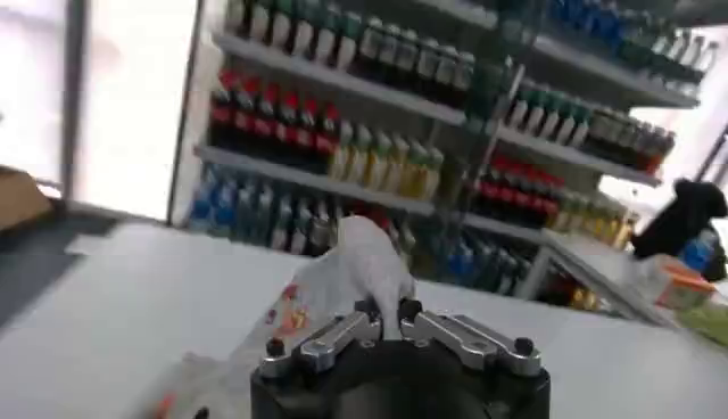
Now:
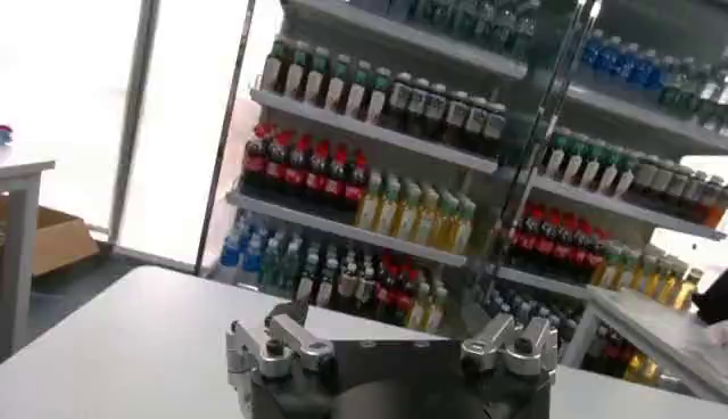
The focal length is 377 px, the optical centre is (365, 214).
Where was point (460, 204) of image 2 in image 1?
[428, 154]
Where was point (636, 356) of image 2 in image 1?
[579, 289]
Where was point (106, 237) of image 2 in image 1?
[58, 192]
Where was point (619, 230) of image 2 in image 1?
[571, 178]
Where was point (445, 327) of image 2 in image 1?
[414, 271]
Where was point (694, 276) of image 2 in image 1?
[632, 218]
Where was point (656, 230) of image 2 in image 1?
[603, 177]
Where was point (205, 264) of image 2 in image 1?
[176, 218]
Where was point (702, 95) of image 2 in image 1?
[655, 48]
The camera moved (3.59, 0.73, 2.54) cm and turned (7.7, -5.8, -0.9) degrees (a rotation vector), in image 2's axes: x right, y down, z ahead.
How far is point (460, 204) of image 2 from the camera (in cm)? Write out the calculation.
In image 1: (428, 154)
Lens distortion: small
Corrected for the turn = (428, 154) rotated by (-7.7, 5.8, 0.9) degrees = (468, 206)
Parallax in x = 468 - 460 = 8 px, too small to triangulate
Depth ≈ 138.1 cm
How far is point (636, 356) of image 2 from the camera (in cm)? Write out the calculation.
In image 1: (579, 289)
Lens distortion: small
Corrected for the turn = (579, 289) rotated by (-7.7, 5.8, 0.9) degrees = (641, 355)
Parallax in x = 641 - 636 = 5 px, too small to triangulate
Depth ≈ 150.4 cm
